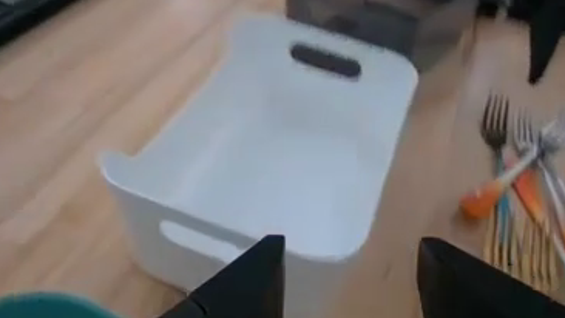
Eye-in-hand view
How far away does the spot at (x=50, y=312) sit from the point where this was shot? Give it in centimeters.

Roughly 19.8 centimeters from the viewpoint.

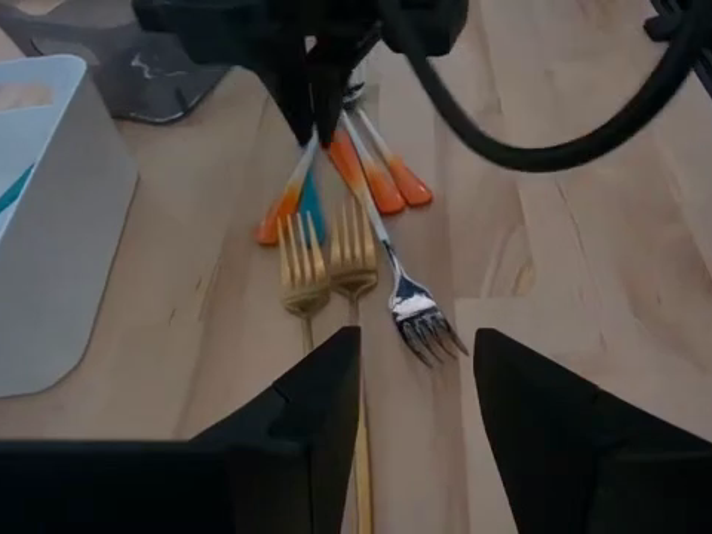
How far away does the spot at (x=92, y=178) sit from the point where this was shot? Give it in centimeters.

Roughly 28.8 centimeters from the viewpoint.

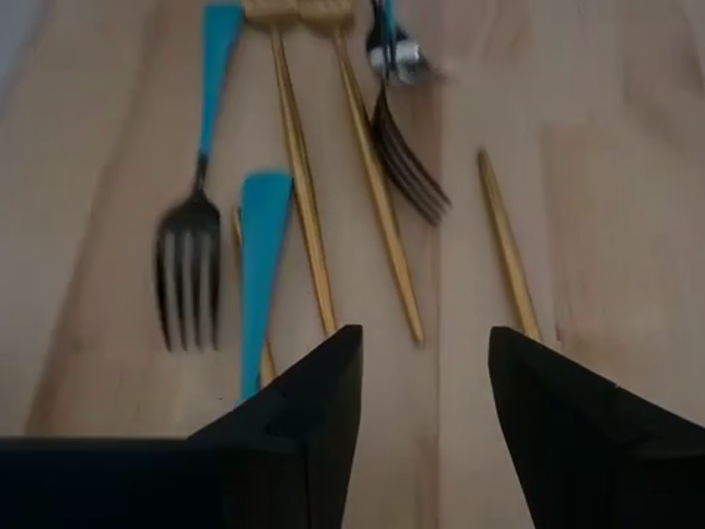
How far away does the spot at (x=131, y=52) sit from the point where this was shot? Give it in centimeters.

Roughly 22.7 centimeters from the viewpoint.

